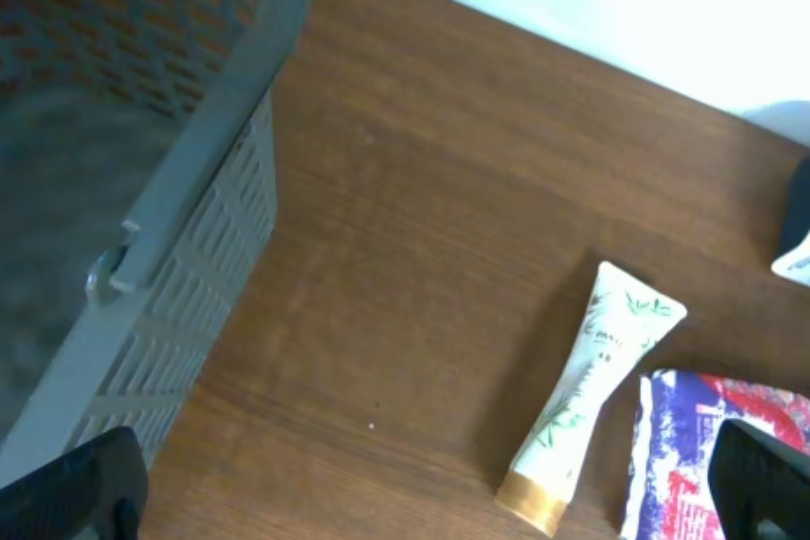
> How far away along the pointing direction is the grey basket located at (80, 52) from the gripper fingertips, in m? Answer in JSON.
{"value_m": 0.360}
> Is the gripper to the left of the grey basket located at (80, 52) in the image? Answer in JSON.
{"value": false}
